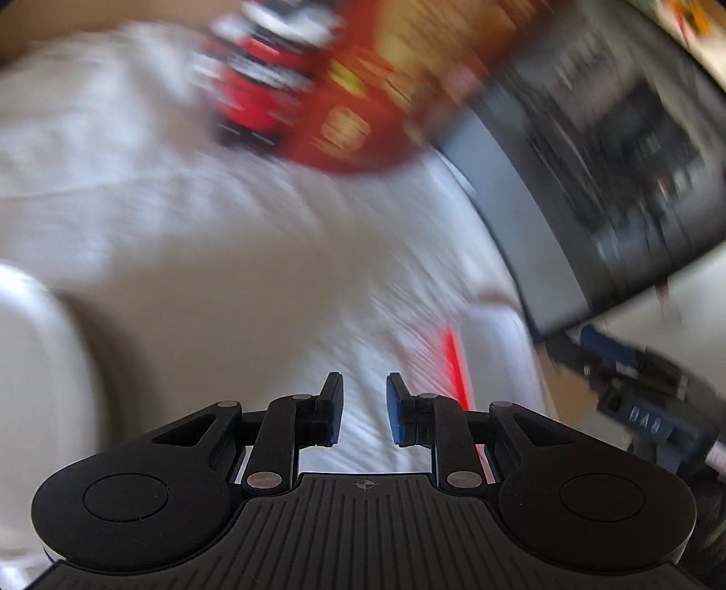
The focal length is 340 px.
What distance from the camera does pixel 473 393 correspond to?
361mm

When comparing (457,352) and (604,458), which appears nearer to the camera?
(604,458)

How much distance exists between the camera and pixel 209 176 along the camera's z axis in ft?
1.057

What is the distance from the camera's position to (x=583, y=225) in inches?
12.75

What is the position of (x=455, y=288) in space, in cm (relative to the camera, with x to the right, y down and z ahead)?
(11.6, -1.3, 42.0)

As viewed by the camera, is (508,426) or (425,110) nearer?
(508,426)

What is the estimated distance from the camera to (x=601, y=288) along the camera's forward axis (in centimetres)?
30.9

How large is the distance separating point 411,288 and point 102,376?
1.076 feet

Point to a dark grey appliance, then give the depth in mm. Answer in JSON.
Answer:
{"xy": [612, 181], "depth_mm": 284}

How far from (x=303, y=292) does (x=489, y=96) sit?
0.378 meters

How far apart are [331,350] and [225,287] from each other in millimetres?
113

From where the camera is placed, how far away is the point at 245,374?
262mm

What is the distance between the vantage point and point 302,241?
34.6cm

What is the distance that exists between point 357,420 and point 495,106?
43.5 cm

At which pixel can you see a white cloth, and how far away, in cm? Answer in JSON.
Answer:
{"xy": [226, 253], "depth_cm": 30.0}

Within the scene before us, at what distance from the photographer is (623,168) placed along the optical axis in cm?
26.9

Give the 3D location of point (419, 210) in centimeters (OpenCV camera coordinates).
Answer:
(7.8, -12.3, 45.6)

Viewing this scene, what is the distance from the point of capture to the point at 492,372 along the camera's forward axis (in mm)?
386

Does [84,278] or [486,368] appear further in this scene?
[486,368]
